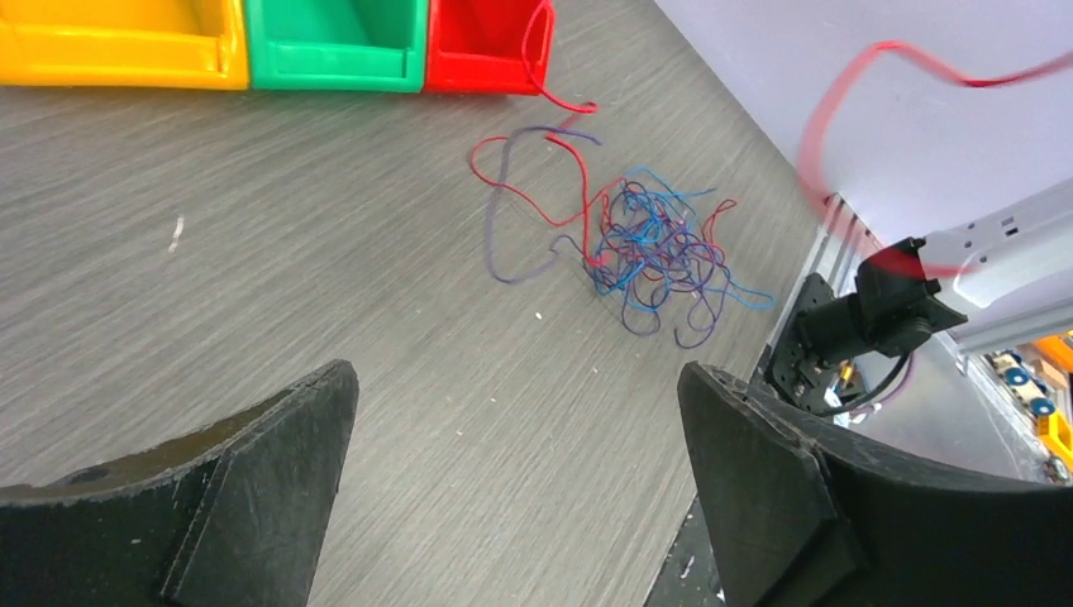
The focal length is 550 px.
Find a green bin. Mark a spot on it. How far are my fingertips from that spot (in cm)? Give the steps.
Where the fingertips would meet: at (524, 372), depth ≈ 14.9 cm
Green bin: at (367, 30), depth ≈ 43.4 cm
Ahead = object depth - fingertip depth = 43.4 - 14.9 = 28.5 cm
Right of the fingertips ≈ -13.2 cm
Down from the fingertips ≈ -23.7 cm
Total distance = √(ahead² + right² + down²) = √(28.5² + (-13.2)² + (-23.7)²) = 39.3 cm
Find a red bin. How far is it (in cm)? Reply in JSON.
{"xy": [452, 76], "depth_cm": 42.5}
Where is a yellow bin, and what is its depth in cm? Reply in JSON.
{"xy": [76, 43], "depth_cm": 28.2}
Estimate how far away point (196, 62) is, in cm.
31.8
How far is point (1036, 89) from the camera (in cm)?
61.7
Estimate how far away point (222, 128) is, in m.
0.351
